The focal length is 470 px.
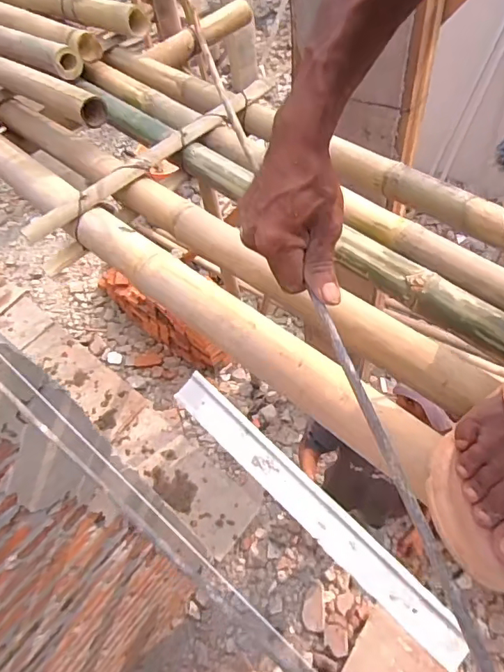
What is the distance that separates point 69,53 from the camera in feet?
2.558

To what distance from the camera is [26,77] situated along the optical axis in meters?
0.722

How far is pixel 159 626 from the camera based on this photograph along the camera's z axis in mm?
2081

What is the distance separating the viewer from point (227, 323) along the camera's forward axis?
52.4 cm

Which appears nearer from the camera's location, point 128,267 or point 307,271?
point 307,271

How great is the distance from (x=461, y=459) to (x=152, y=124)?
0.690 m

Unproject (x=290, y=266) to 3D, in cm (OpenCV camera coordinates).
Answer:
(3.0, -5.5, 35.3)

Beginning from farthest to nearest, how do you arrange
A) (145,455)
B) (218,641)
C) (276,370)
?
(145,455)
(218,641)
(276,370)

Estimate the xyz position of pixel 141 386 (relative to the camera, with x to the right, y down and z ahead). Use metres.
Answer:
(-0.600, 0.260, 2.647)

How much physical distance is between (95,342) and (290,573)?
1.596m

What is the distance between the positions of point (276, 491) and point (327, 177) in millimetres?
1014

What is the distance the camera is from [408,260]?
0.575 meters

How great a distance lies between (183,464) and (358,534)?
1361 mm

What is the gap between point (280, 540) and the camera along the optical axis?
2.262 meters

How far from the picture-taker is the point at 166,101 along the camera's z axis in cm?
80.7

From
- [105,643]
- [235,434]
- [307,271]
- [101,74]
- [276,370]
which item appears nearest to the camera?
[307,271]

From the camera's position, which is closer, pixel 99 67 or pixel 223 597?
pixel 99 67

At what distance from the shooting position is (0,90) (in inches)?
32.64

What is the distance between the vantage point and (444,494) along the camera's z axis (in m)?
0.383

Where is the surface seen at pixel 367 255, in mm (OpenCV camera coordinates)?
(148, -104, 581)

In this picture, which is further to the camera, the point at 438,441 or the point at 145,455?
the point at 145,455

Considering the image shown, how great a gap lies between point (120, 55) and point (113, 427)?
1.936 m

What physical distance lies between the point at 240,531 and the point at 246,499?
5.57 inches
